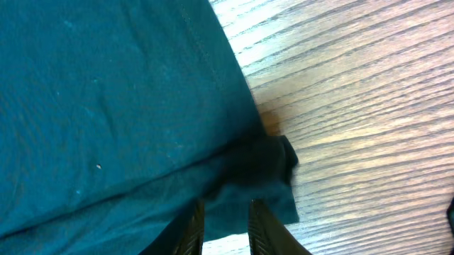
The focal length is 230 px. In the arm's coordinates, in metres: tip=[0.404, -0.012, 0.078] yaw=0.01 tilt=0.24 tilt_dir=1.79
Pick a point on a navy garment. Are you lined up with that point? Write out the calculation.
Navy garment: at (135, 137)
Going straight down, the gripper lands at: (230, 150)
Offset right in the picture ≈ -0.076 m
Offset up in the picture ≈ 0.008 m
Picture right, in the arm's axes = (cos(yaw), sin(yaw)) = (cos(0.01), sin(0.01)) = (1.000, 0.010)
Picture up, in the arm's axes = (-sin(yaw), cos(yaw)) = (-0.010, 1.000)
Move = offset right × picture right + offset up × picture up = -0.076 × (1.000, 0.010) + 0.008 × (-0.010, 1.000) = (-0.076, 0.007) m
Goal = tip + move = (0.404, -0.012) + (-0.076, 0.007) = (0.328, -0.005) m
Distance to move = √((-0.076)² + 0.007²) = 0.076 m
Lined up (within 0.02 m)? 0.076 ≥ 0.02, so no
